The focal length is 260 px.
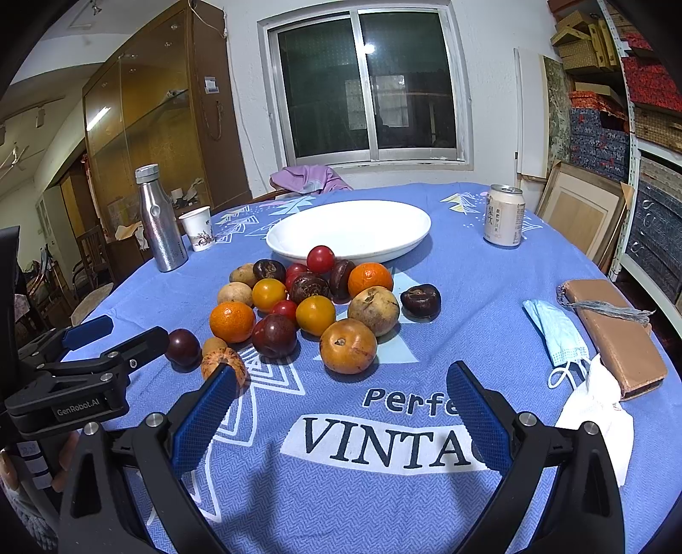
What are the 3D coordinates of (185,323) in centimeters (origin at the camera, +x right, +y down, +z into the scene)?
(-19.9, 4.2, 28.9)

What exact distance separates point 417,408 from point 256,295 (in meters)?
0.199

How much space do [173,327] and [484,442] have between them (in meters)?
0.343

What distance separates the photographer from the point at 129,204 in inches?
52.57

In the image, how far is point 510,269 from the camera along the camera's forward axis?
29.6cm

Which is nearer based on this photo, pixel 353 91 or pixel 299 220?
pixel 299 220

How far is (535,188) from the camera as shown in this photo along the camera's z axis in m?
1.201

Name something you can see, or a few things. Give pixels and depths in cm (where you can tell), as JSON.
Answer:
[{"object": "blue printed tablecloth", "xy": [383, 489], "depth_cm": 11.9}, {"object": "face mask", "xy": [554, 333], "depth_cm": 17.8}, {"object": "brown case", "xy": [614, 328]}]

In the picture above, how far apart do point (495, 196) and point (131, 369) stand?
1.474ft

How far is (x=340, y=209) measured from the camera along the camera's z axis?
503mm

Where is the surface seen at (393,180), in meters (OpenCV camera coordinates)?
(0.299, -0.648, 1.425)

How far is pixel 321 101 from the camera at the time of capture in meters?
1.342

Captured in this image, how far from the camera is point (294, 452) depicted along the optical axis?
0.457 feet

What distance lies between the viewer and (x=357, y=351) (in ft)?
0.612

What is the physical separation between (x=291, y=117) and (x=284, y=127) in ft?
0.305

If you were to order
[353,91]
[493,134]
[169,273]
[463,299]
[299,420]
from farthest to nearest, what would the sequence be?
[353,91] > [493,134] > [169,273] > [463,299] > [299,420]

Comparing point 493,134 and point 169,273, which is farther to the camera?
point 493,134

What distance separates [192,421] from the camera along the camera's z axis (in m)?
0.068
